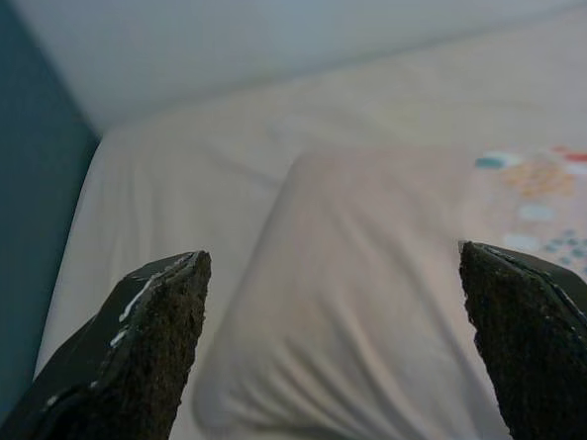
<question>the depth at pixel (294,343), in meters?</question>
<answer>Around 0.321m.</answer>
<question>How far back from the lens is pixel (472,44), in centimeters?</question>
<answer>It's 87.6cm away.</answer>
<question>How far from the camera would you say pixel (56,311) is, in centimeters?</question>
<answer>It's about 53.0cm away.</answer>
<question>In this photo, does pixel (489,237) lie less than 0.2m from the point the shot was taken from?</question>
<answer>Nope</answer>
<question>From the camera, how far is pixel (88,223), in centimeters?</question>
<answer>65.1cm or so.</answer>
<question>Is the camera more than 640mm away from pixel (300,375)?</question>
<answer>Nope</answer>
